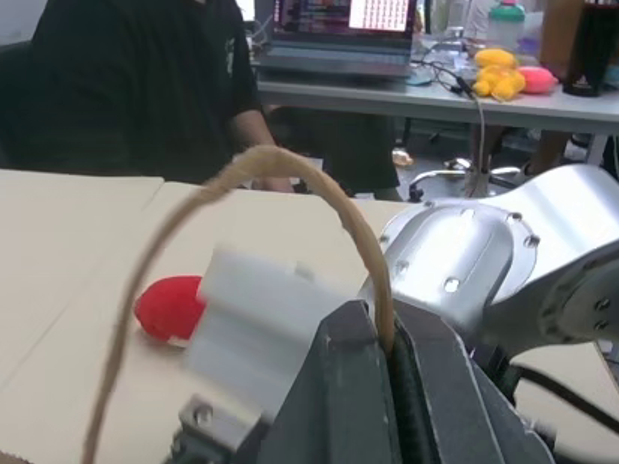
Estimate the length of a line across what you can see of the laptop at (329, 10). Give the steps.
True size: about 31.8 cm
Endpoints: (274, 6), (413, 17)
Apparent size = sqrt((413 - 274)^2 + (17 - 6)^2) = 139 px
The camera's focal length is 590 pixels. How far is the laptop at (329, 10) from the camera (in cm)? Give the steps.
Depth = focal length * true size / apparent size = 590 * 31.8 / 139 = 135.0 cm
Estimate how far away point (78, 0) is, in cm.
85.1
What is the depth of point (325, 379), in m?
0.07
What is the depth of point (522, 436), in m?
0.07
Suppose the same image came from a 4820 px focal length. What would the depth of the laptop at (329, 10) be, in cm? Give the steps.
Depth = focal length * true size / apparent size = 4820 * 31.8 / 139 = 1102.7 cm
